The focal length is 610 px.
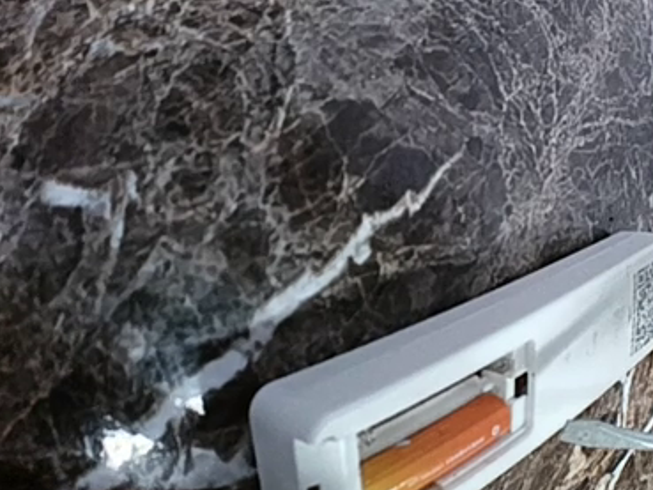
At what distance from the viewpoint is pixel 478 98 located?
5.54 inches

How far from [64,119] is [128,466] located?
0.058 meters

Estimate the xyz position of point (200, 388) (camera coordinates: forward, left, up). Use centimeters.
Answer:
(10.2, 2.1, -2.5)

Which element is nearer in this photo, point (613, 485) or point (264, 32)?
point (264, 32)

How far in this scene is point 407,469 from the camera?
109 millimetres

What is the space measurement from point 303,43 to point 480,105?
0.053 metres

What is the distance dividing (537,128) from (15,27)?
0.130m

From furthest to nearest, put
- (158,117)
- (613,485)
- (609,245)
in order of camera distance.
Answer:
1. (613,485)
2. (609,245)
3. (158,117)

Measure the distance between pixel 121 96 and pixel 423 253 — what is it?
7.3 centimetres

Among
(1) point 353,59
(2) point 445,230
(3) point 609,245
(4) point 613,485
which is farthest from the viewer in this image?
(4) point 613,485

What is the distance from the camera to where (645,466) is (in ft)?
0.791

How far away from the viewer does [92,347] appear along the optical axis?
0.089 metres

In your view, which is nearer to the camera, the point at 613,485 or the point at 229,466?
the point at 229,466

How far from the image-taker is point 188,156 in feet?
0.316

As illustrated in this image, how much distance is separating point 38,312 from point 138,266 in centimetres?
1.8

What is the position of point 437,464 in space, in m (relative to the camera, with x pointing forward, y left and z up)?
(0.113, -0.022, -0.043)

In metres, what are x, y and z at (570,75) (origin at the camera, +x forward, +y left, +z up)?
(0.168, -0.074, 0.050)

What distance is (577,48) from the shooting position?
170 mm

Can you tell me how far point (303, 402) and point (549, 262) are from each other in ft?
0.320

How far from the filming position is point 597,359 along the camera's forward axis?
0.482 feet

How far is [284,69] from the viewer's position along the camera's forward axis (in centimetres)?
10.6

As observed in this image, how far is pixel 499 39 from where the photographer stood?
145mm

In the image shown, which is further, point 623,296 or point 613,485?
point 613,485
